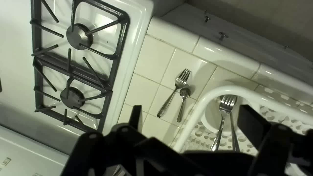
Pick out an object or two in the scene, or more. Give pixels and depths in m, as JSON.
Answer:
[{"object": "fork", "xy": [227, 103], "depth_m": 0.394}, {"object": "small spoon", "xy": [185, 93], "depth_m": 0.478}]

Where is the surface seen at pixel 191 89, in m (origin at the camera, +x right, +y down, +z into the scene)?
(0.092, 0.002, 0.487)

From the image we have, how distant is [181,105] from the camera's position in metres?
0.519

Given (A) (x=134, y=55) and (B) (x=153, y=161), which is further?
(A) (x=134, y=55)

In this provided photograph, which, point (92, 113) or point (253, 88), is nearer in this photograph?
point (253, 88)

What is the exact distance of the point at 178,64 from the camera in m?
0.462

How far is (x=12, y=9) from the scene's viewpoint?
1.647ft

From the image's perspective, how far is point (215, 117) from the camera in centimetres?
40.9

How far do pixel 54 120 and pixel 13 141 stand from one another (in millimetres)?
136

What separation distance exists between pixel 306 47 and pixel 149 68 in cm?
100.8

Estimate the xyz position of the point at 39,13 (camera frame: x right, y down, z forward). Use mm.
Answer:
(-327, -210, 496)

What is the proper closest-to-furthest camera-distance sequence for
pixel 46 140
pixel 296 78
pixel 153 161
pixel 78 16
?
pixel 153 161
pixel 296 78
pixel 78 16
pixel 46 140

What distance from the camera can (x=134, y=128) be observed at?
11.7cm

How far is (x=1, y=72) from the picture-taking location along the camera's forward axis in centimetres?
63.6

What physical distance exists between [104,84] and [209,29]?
0.343m

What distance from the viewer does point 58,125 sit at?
69.7 centimetres

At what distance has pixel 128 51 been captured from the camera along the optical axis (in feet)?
1.569

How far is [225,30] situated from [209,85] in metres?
0.219
